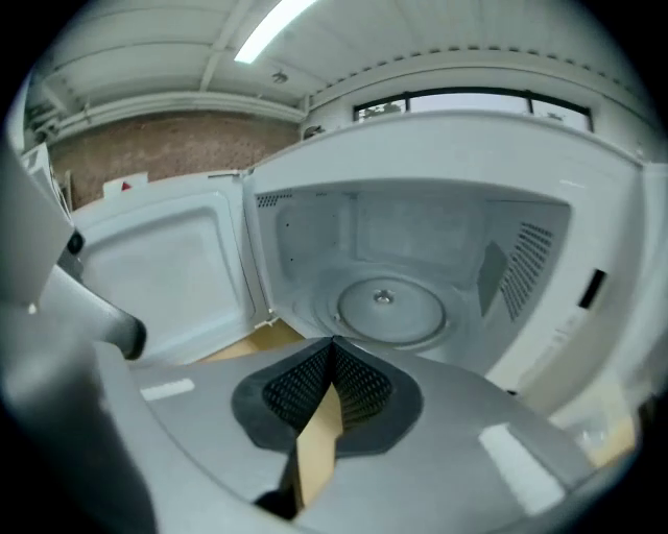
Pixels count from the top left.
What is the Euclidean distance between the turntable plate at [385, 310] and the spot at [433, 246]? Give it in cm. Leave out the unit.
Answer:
17.4
